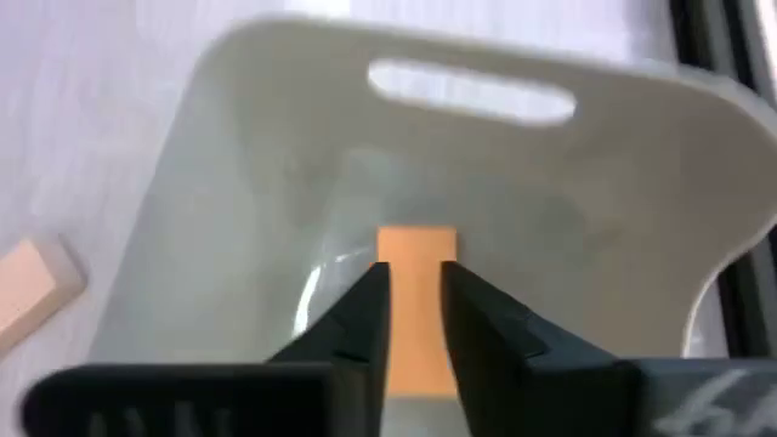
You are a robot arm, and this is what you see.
fingertips to the notched tan block @ x=41, y=279 (centimetres): 17
